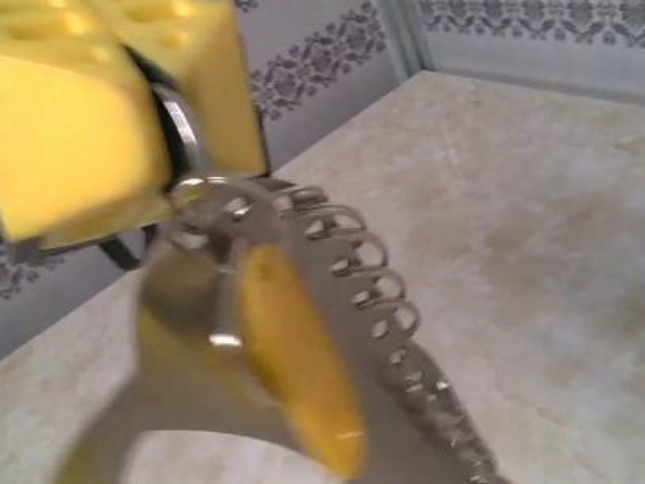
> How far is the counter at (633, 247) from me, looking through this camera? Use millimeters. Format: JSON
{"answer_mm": 449}
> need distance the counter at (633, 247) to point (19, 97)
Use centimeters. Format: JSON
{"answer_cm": 44.7}
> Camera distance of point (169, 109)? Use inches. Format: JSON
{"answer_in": 3.6}
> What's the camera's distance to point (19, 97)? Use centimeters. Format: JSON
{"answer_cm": 9.3}
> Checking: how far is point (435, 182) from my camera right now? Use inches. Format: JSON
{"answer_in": 24.3}
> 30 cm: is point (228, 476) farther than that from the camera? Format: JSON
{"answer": true}
